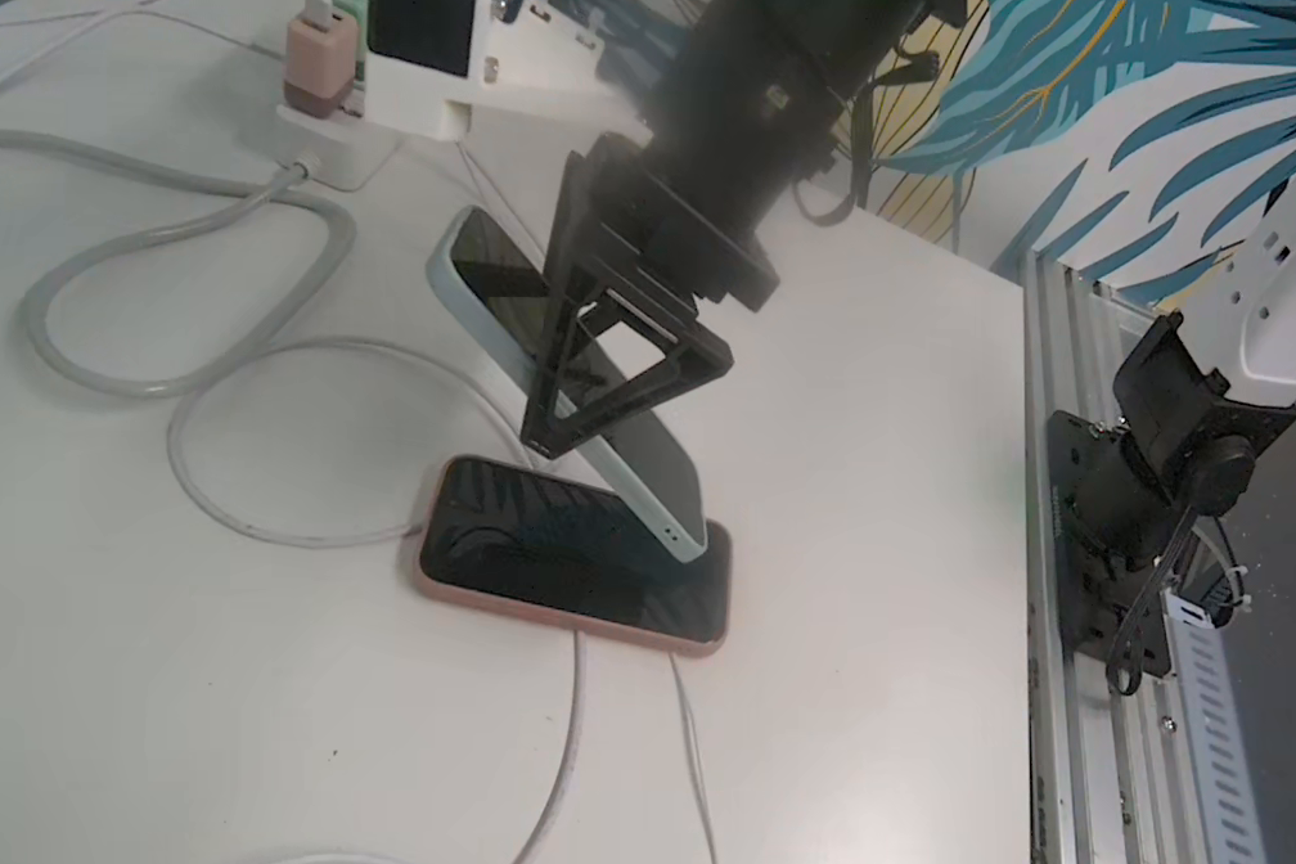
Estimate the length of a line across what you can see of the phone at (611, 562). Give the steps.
True size ≈ 14.7 cm
Edges: (428, 521), (728, 589)
Size in the image = sqrt((728 - 428)^2 + (589 - 521)^2) = 308 px
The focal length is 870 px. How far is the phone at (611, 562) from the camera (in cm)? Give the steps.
Distance = focal length * true size / size in the image = 870 * 14.7 / 308 = 41.5 cm
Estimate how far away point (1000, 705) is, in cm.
47.4
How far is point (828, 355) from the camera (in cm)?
60.4
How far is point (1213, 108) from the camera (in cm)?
70.7
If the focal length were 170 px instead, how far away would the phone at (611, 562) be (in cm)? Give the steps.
Distance = focal length * true size / size in the image = 170 * 14.7 / 308 = 8.1 cm
